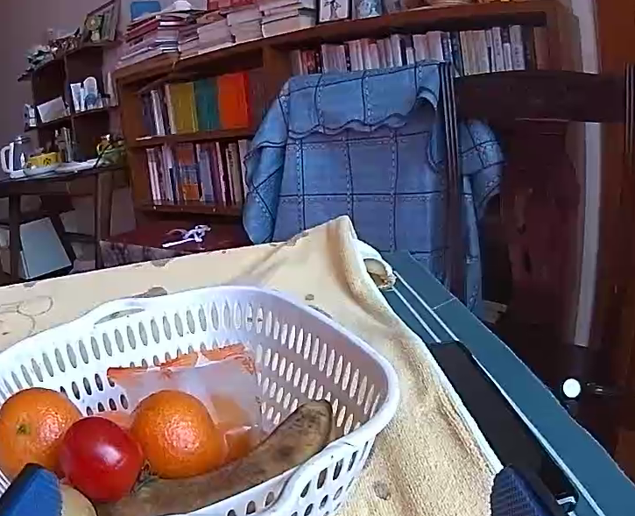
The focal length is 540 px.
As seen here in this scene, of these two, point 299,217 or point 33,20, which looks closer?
point 299,217

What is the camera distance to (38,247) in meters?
2.917

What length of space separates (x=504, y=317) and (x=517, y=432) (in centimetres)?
88.0

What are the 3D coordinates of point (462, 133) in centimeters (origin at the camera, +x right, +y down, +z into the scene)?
(29.6, -25.7, 106.0)

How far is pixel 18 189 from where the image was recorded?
2.256 m

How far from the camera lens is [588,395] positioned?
777mm

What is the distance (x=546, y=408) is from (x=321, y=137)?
1.042 meters

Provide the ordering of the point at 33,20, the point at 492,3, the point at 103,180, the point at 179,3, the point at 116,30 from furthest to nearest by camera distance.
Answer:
the point at 33,20, the point at 116,30, the point at 103,180, the point at 179,3, the point at 492,3

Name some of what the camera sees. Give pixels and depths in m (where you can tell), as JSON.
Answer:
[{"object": "browned banana", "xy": [258, 469]}, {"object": "red tomato", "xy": [100, 459], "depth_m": 0.160}, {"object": "white perforated plastic basket", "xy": [339, 437]}]

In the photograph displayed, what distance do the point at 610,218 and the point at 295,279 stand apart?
1070 millimetres

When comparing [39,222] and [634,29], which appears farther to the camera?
[39,222]

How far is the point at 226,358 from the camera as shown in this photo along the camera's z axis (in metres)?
0.282

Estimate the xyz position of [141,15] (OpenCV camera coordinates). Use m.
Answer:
(-0.666, -0.976, 1.901)

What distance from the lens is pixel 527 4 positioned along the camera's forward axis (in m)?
1.007

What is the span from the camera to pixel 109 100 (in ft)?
7.613

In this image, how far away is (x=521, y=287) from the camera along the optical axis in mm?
1050

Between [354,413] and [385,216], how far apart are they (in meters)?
0.988

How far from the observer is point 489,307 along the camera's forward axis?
1.160 m
